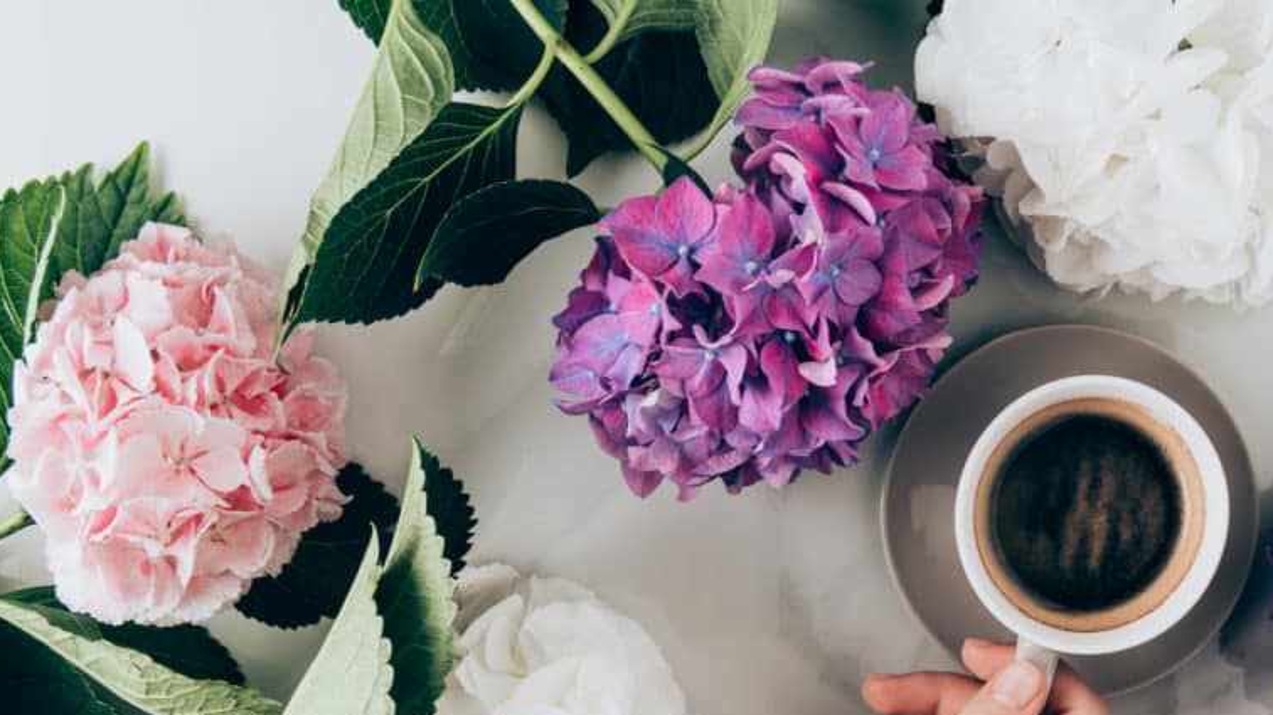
Camera-to-coffee cup at (x=1091, y=515) range?
[1] 641 mm
[2] 1090 mm
[3] 3159 mm
[4] 1856 mm
[1] 641 mm
Guess how far the gray saucer is from the lens.
[1] 1180 mm
[2] 2144 mm
[3] 649 mm
[4] 3896 mm
[3] 649 mm
Tell me the distance from the camera to the hydrangea flower cluster at (x=773, y=293).
[1] 1021 mm
[2] 266 mm
[3] 2000 mm
[4] 521 mm
[4] 521 mm
